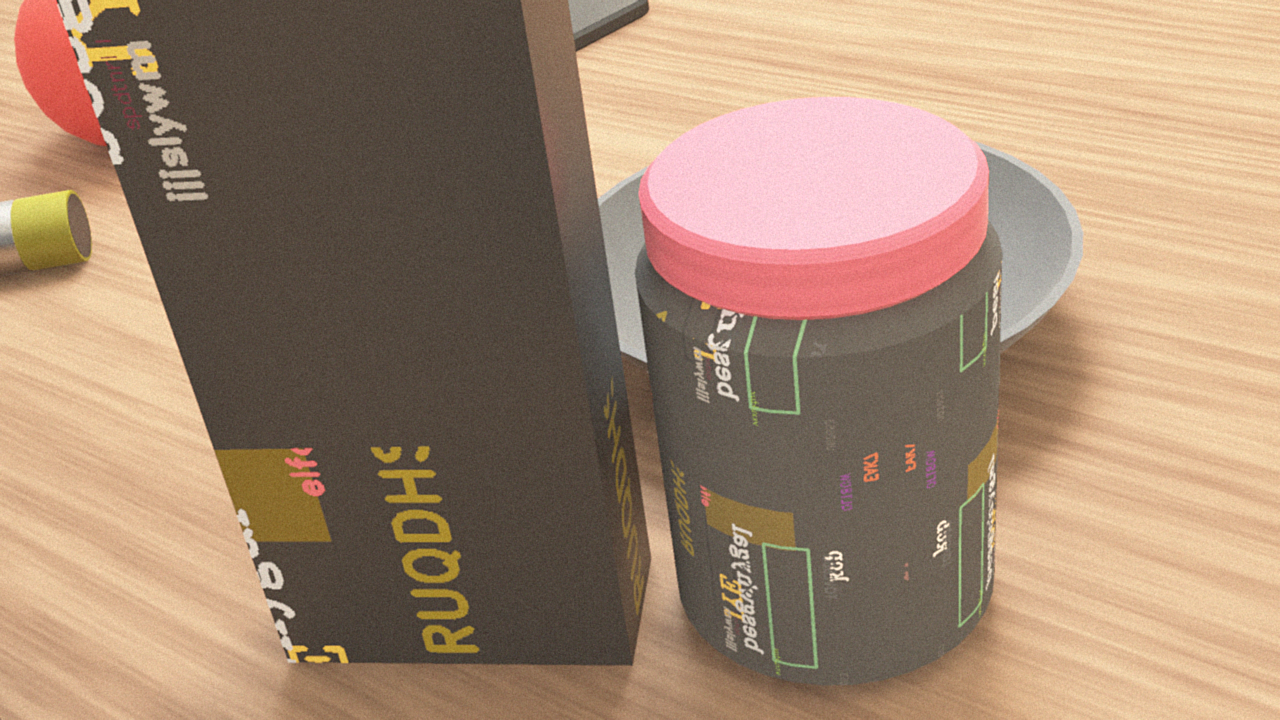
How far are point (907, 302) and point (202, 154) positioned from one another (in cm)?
13.3

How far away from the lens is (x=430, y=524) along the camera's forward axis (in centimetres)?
31.9

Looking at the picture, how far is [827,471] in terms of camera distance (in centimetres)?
28.5

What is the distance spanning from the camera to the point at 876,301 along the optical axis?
0.267 m

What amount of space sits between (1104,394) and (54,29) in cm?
41.1

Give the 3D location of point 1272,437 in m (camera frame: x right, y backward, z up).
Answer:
(0.162, -0.377, -0.020)

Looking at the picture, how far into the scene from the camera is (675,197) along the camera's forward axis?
285mm

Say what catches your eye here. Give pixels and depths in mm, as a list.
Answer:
- jar [825,383]: 273 mm

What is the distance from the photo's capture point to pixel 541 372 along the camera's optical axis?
0.958 feet

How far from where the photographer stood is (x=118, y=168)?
0.910 ft

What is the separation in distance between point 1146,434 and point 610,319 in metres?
0.155

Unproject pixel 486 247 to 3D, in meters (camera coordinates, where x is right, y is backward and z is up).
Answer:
(-0.029, -0.277, 0.021)

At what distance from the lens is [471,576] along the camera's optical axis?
32.7 cm

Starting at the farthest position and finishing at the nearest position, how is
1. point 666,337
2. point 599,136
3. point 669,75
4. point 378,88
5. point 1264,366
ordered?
point 669,75 > point 599,136 > point 1264,366 > point 666,337 > point 378,88

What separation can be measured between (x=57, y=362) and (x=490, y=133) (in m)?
0.273

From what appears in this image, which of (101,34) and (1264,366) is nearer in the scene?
(101,34)

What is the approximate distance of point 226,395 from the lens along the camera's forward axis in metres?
0.306

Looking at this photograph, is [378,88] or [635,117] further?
[635,117]
